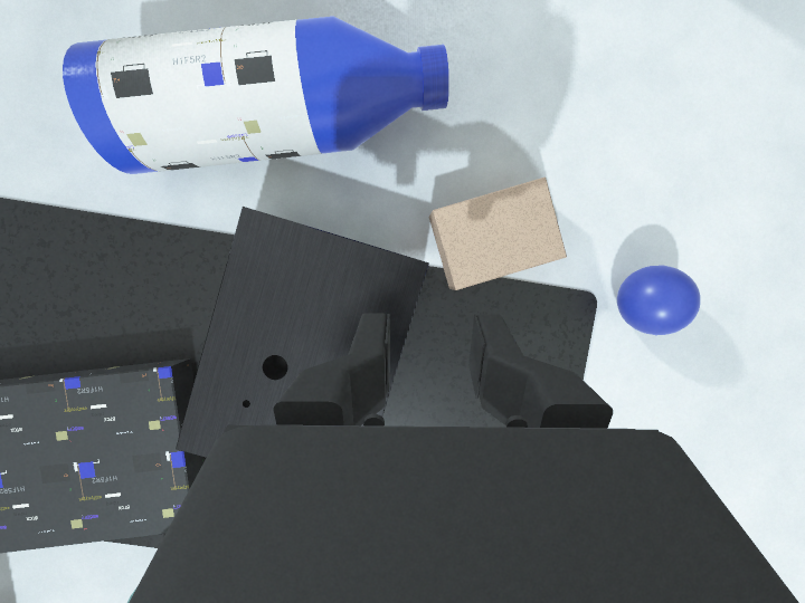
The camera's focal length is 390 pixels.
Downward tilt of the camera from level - 86 deg
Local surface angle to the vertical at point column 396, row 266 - 90 deg
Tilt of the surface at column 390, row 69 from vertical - 62 deg
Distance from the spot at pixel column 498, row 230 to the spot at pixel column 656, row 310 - 9.7 cm
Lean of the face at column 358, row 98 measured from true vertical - 45 deg
